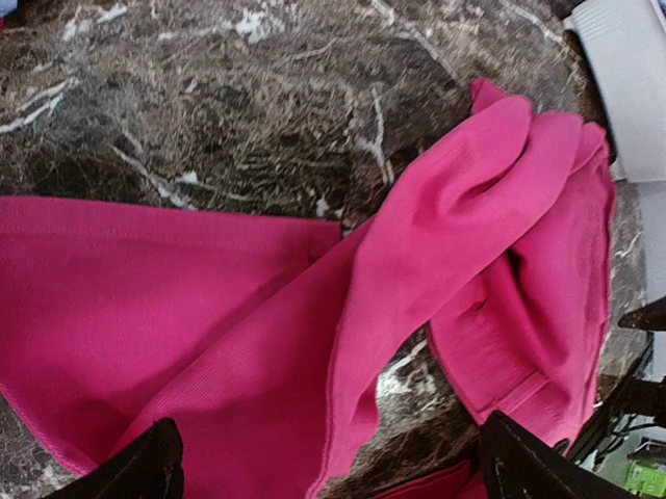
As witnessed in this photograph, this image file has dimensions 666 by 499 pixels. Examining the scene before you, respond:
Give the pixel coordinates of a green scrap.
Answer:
(647,479)

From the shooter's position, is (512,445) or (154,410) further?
(154,410)

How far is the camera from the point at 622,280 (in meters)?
0.426

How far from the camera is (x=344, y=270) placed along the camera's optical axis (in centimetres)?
18.3

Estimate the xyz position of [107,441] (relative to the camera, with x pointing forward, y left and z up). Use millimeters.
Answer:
(144, 113, -100)

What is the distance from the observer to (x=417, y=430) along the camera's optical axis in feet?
0.777

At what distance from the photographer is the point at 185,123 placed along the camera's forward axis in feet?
0.590

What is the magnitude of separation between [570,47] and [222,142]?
563mm

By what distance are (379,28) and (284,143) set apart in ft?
0.441

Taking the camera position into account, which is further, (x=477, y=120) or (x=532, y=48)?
(x=532, y=48)

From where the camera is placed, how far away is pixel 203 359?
0.540 ft

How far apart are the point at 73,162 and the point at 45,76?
0.197 ft

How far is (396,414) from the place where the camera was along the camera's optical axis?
0.229 metres

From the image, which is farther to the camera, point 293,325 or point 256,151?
point 256,151

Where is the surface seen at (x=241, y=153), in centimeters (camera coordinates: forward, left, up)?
(19.3, 4.6, 5.5)

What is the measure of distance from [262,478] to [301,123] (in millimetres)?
203

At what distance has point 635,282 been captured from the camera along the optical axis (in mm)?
460

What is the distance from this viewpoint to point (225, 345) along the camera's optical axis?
167mm
